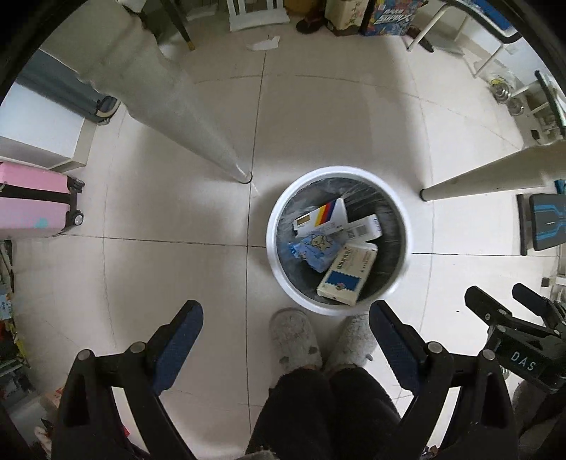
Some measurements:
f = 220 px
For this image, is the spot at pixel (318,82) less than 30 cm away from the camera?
No.
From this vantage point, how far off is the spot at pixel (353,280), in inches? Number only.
12.8
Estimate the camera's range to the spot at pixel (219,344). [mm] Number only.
517
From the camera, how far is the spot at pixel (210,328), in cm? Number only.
51.5
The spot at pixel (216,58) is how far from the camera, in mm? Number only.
474
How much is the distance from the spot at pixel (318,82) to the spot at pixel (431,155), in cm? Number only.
37.1
